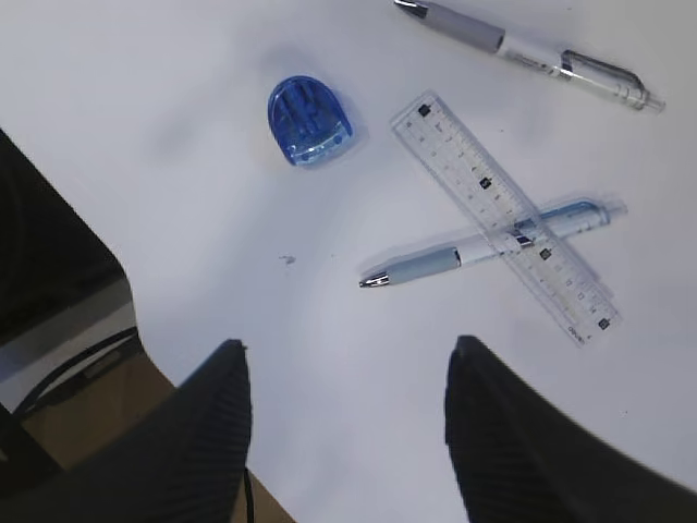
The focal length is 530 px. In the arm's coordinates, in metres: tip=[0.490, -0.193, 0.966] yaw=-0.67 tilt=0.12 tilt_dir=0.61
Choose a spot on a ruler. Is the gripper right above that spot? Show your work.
Ruler: at (431, 133)
Spot straight below the gripper: (328, 188)
Error right in the image ≈ 0.054 m
Error up in the image ≈ 0.029 m
Image right, in the arm's axes = (cos(yaw), sin(yaw)) = (cos(-0.67), sin(-0.67)) = (0.784, -0.621)
Image up, in the arm's axes = (-sin(yaw), cos(yaw)) = (0.621, 0.784)
Move = error right × image right + error up × image up = 0.054 × (0.784, -0.621) + 0.029 × (0.621, 0.784) = (0.060, -0.011) m
New position = tip + move = (0.490, -0.193) + (0.060, -0.011) = (0.550, -0.204) m
Distance to move = √(0.060² + (-0.011)²) = 0.061 m
Lined up (within 0.02 m)? 0.061 ≥ 0.02, so no
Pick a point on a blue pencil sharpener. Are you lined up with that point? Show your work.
Blue pencil sharpener: at (310, 128)
Spot straight below the gripper: (328, 188)
Error right in the image ≈ -0.009 m
Error up in the image ≈ 0.034 m
Image right, in the arm's axes = (cos(yaw), sin(yaw)) = (cos(-0.67), sin(-0.67)) = (0.784, -0.621)
Image up, in the arm's axes = (-sin(yaw), cos(yaw)) = (0.621, 0.784)
Move = error right × image right + error up × image up = -0.009 × (0.784, -0.621) + 0.034 × (0.621, 0.784) = (0.014, 0.032) m
New position = tip + move = (0.490, -0.193) + (0.014, 0.032) = (0.504, -0.161) m
Distance to move = √(0.014² + 0.032²) = 0.035 m
Lined up (within 0.02 m)? 0.035 ≥ 0.02, so no
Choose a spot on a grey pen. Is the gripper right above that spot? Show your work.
Grey pen: at (608, 81)
Spot straight below the gripper: (328, 188)
Error right in the image ≈ 0.142 m
Error up in the image ≈ 0.055 m
Image right, in the arm's axes = (cos(yaw), sin(yaw)) = (cos(-0.67), sin(-0.67)) = (0.784, -0.621)
Image up, in the arm's axes = (-sin(yaw), cos(yaw)) = (0.621, 0.784)
Move = error right × image right + error up × image up = 0.142 × (0.784, -0.621) + 0.055 × (0.621, 0.784) = (0.145, -0.045) m
New position = tip + move = (0.490, -0.193) + (0.145, -0.045) = (0.635, -0.238) m
Distance to move = √(0.145² + (-0.045)²) = 0.152 m
Lined up (within 0.02 m)? 0.152 ≥ 0.02, so no
